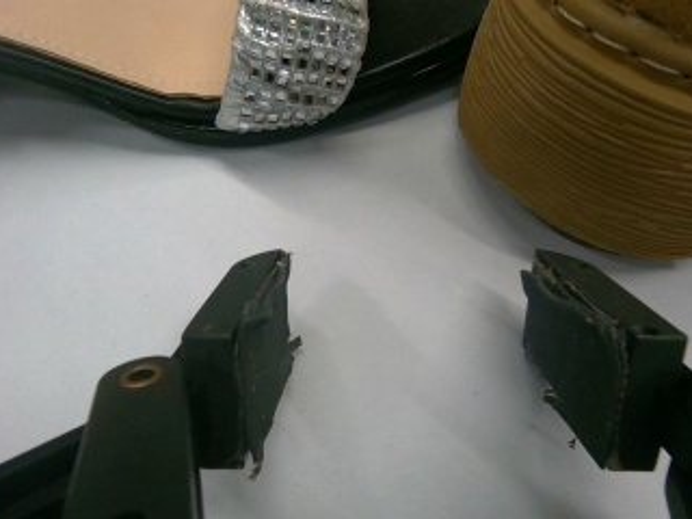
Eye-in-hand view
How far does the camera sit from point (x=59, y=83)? About 5.0 in.
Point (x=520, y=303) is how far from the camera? About 4.4 in.
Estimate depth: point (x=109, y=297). About 4.6 in.
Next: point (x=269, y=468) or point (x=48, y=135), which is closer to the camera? Point (x=269, y=468).
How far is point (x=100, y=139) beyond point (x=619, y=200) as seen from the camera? About 1.9 in.
